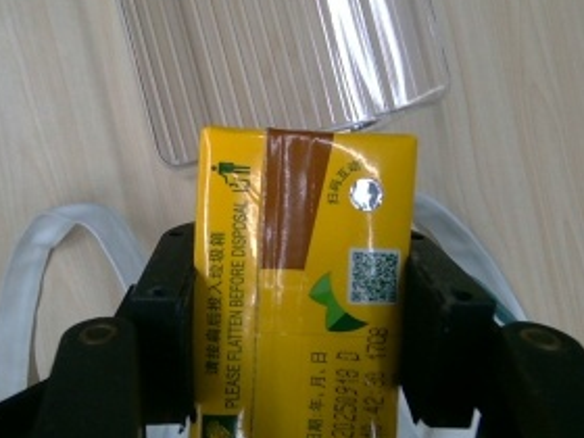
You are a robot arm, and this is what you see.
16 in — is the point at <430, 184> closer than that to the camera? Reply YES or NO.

YES.

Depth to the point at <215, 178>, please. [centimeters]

8.1 cm.

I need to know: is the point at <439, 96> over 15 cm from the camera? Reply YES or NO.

YES.

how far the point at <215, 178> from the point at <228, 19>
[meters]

0.254 m.

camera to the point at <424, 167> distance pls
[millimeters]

325 mm.

